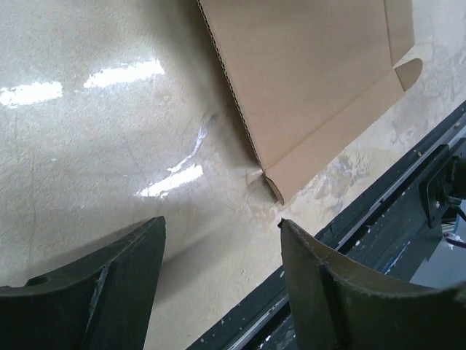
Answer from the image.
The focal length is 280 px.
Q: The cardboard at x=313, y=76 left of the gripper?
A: no
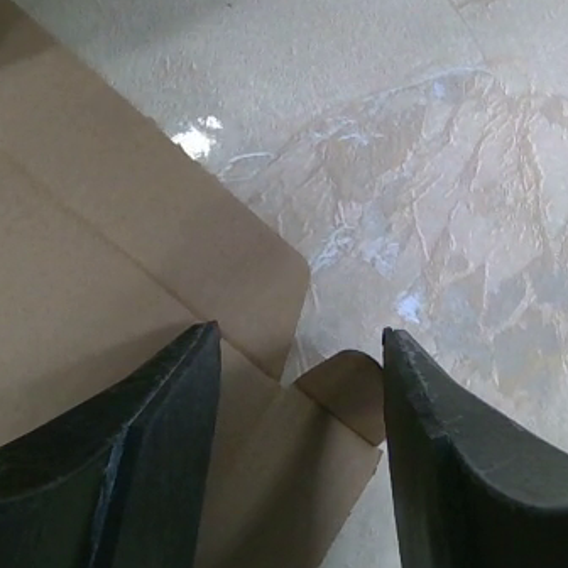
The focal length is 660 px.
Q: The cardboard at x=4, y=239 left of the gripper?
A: yes
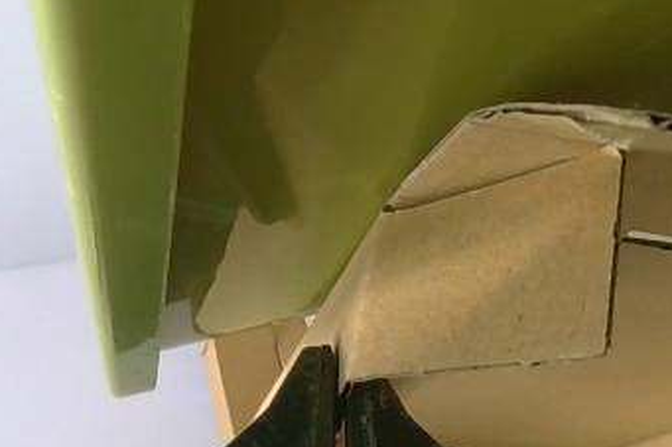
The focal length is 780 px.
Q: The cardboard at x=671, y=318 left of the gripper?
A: no
